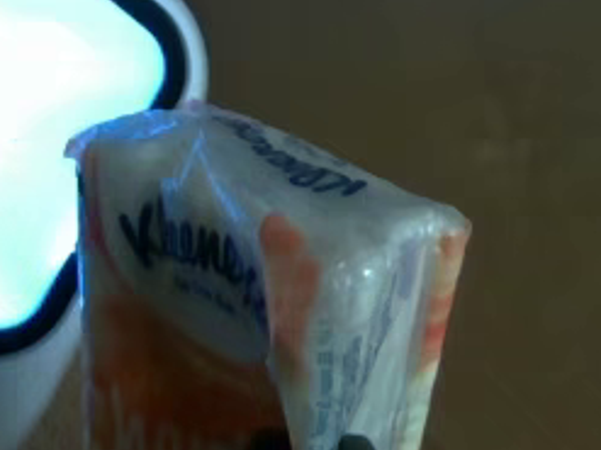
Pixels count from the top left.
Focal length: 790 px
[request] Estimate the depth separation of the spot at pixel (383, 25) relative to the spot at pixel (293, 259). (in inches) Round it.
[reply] approximately 5 inches
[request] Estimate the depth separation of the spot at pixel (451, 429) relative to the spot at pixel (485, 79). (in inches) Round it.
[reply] approximately 6 inches
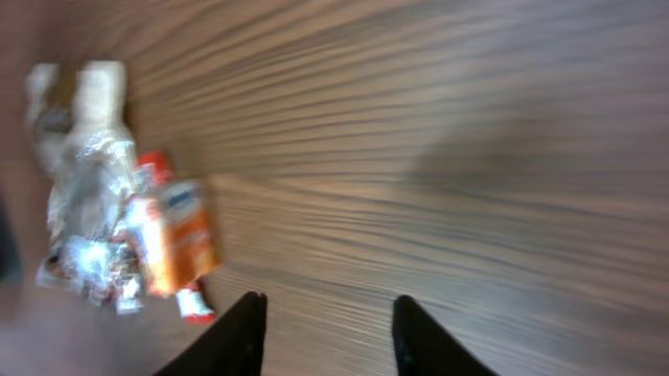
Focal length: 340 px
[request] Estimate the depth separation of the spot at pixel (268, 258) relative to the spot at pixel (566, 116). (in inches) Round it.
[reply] approximately 4 inches
